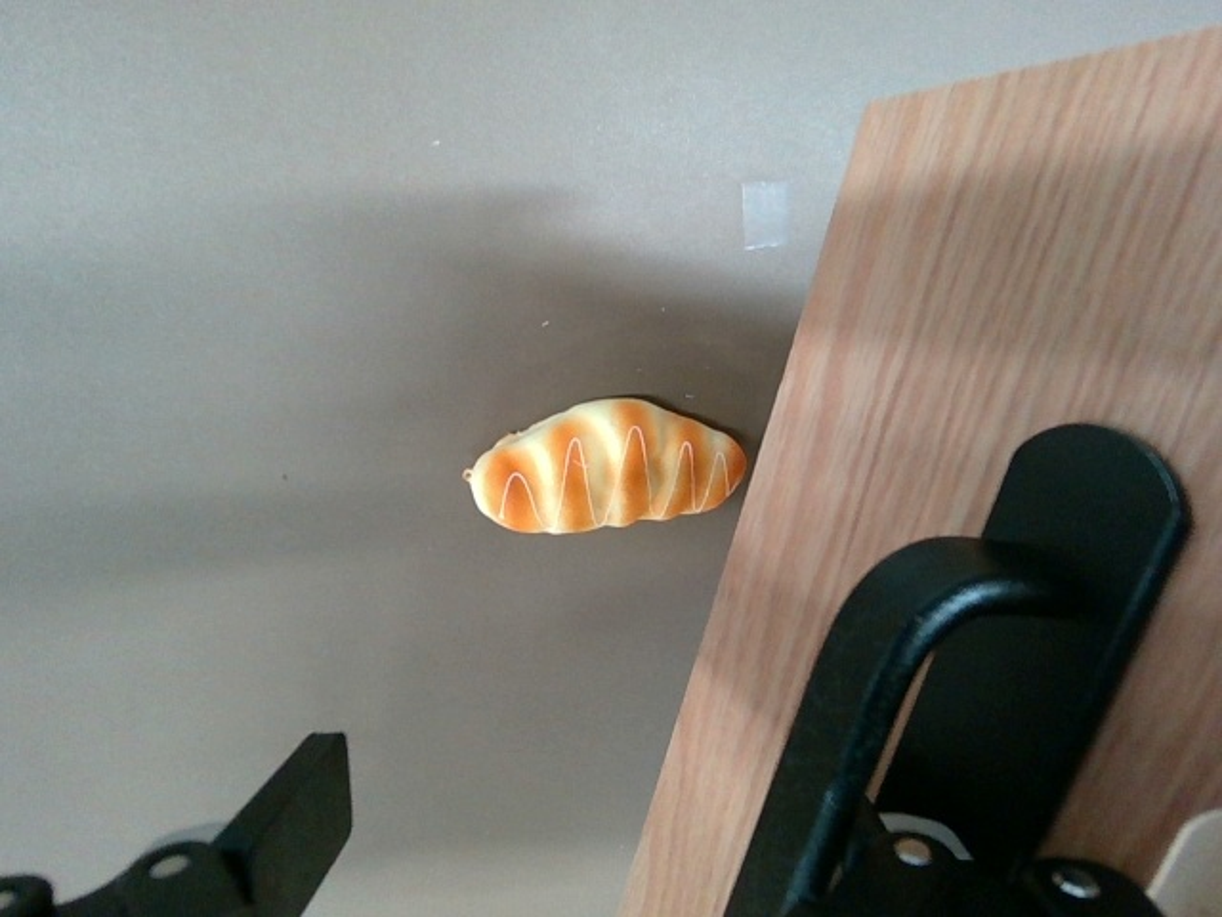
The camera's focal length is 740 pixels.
- The croissant-like bread toy width?
- 2.4 inches.
- i need the depth for the croissant-like bread toy
- 13.2 inches.
- Okay, and how long is the croissant-like bread toy?
- 5.3 inches.
